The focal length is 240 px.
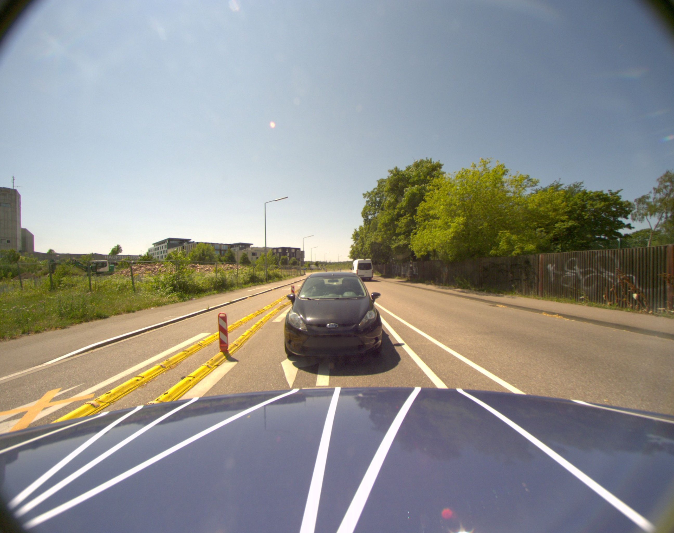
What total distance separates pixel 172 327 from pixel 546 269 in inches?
583

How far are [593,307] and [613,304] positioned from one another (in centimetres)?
52

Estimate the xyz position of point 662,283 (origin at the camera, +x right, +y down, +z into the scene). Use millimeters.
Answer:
(9603, 409, 7016)

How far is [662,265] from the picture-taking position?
7.01 meters

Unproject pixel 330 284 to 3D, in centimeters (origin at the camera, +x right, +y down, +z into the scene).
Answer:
(-18, 34, 518)

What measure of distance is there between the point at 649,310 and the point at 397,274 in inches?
961

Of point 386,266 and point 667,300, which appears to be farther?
point 386,266

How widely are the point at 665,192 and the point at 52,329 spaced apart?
8224 cm

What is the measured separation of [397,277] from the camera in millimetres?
29974

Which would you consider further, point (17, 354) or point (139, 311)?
point (139, 311)

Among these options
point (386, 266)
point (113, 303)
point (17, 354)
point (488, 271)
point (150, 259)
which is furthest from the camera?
point (150, 259)

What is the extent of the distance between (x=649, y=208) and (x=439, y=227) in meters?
65.0

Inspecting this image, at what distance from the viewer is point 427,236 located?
705 inches

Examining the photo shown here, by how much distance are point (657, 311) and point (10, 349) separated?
16776mm

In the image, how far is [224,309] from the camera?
10.3m

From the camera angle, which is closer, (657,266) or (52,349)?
(52,349)

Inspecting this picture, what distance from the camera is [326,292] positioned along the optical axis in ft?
21.5

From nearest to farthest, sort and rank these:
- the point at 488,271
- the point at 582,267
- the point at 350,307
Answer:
the point at 350,307
the point at 582,267
the point at 488,271

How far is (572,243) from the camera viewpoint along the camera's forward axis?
44.4 metres

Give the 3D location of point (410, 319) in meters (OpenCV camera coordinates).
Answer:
(2.31, 1.62, 7.53)

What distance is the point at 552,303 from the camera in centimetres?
994

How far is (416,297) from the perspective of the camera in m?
13.4

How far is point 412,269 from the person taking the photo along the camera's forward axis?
25478mm
